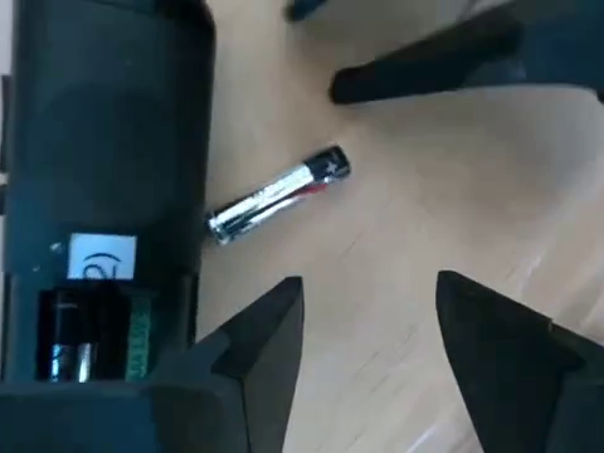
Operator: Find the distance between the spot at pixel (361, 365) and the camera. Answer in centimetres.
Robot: The range from the camera to the spot at pixel (361, 365) is 13.1 centimetres.
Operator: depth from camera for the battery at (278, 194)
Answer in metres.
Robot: Seen from the camera, the battery at (278, 194) lies at a depth of 0.117 metres.
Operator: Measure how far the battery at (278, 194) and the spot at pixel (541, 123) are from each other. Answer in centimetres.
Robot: The Euclidean distance from the battery at (278, 194) to the spot at pixel (541, 123) measures 10.5 centimetres.
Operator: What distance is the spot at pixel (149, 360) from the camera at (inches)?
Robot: The z-distance from the camera to the spot at pixel (149, 360) is 3.8 inches.
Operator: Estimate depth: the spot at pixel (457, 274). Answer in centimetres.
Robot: The range from the camera to the spot at pixel (457, 274) is 10.3 centimetres.
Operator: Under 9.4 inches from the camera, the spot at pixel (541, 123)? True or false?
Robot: true
